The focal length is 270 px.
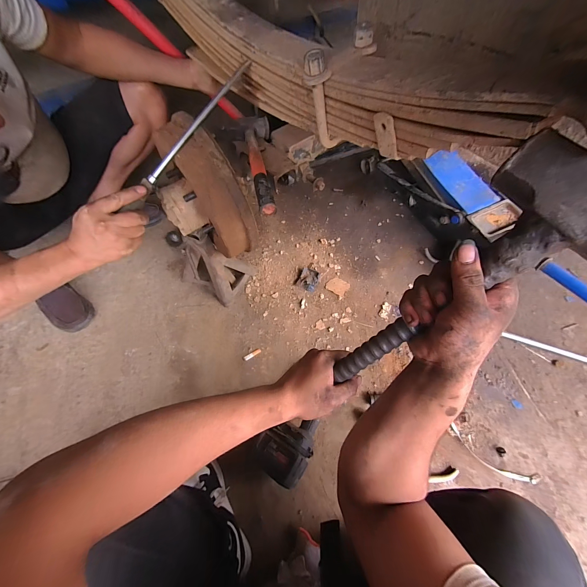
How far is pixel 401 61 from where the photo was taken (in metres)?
0.39

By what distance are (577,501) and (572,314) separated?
0.49m

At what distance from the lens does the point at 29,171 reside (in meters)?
0.59

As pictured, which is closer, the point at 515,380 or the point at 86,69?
the point at 86,69

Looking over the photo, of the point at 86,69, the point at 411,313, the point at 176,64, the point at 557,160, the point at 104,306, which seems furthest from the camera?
the point at 104,306

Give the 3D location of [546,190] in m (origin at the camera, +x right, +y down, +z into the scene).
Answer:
(0.181, -0.074, 0.190)

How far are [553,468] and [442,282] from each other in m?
0.74

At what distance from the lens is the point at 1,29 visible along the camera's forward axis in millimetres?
445

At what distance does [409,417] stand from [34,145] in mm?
875

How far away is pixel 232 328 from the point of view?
2.609 feet

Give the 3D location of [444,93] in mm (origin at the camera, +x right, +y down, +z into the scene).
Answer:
(129, -170, 227)

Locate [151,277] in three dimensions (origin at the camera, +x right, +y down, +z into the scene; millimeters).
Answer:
(-462, -51, 864)

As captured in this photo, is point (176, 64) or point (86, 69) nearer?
point (86, 69)

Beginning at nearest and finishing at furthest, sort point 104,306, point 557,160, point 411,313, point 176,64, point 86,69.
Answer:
point 557,160, point 411,313, point 86,69, point 176,64, point 104,306

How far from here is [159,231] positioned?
94.2cm

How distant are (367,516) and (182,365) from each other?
0.60 m

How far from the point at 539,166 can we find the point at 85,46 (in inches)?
33.94

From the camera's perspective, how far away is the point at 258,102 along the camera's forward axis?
521 millimetres

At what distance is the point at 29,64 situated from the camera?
129.2cm

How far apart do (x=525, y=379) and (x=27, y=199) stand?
4.450 feet

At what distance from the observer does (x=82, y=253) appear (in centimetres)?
43.2

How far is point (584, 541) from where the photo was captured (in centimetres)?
55.9

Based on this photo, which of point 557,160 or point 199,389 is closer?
point 557,160
